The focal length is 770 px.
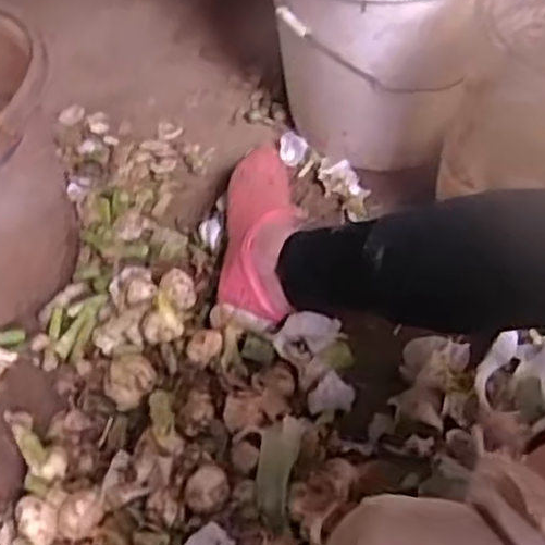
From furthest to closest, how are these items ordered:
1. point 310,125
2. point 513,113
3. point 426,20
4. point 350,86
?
point 310,125 → point 350,86 → point 426,20 → point 513,113

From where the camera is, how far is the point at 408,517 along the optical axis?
34.3 cm

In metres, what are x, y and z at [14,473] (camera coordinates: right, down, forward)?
(-0.261, 0.199, 0.831)

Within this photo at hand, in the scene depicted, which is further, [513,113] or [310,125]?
[310,125]

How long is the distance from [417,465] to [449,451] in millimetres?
34

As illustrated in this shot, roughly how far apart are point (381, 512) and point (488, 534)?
0.146ft

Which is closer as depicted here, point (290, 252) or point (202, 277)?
point (290, 252)

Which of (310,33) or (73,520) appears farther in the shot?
(310,33)

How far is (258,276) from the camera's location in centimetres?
83.1

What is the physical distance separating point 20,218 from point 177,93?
1.424ft

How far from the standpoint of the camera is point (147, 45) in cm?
125.8

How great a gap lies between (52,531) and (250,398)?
8.24 inches

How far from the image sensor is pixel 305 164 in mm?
1018

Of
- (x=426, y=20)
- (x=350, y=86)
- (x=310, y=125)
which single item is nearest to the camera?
(x=426, y=20)

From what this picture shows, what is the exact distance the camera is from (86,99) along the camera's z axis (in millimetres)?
1276

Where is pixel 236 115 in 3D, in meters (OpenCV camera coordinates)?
(-0.052, -0.228, 1.094)

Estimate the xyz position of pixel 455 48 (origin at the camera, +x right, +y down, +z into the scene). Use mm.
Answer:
(208, -255, 844)

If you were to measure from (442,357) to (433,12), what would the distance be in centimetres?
36.5

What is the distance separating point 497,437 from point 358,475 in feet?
0.462

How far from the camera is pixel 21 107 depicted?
71.2cm

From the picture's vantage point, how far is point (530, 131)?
716 millimetres

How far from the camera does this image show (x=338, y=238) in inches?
31.01

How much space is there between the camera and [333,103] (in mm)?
930
